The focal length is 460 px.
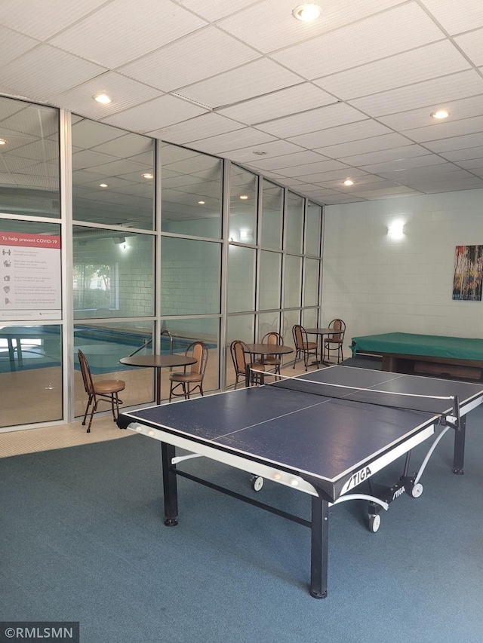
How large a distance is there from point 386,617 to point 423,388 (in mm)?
1901

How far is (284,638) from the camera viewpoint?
1.93 metres

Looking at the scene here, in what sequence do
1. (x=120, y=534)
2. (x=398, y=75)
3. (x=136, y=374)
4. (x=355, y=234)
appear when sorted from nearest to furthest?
1. (x=120, y=534)
2. (x=398, y=75)
3. (x=136, y=374)
4. (x=355, y=234)

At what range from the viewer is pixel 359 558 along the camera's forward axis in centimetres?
253

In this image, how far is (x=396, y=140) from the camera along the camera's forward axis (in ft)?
17.4

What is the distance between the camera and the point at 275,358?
22.3ft

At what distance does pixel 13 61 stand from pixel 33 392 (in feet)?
10.4

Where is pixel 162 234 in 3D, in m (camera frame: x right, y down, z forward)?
(-0.95, -1.06, 5.58)

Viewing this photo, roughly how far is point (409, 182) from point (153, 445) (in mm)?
5808

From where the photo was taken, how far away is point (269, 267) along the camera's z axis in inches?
308

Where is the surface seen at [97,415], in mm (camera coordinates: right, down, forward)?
(-1596, 1047, 5121)

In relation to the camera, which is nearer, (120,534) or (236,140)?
(120,534)

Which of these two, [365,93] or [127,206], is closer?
[365,93]

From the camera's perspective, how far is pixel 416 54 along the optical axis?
11.0 feet

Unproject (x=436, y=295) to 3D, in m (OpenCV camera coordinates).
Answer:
(3.53, -0.46, 8.34)

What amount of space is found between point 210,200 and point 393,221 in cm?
406

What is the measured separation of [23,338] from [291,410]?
10.2 ft

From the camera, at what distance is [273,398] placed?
315 centimetres

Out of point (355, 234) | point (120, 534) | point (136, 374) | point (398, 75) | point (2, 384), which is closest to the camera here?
point (120, 534)

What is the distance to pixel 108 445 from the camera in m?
4.25

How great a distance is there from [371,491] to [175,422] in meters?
1.41

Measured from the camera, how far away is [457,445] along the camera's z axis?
3.73m
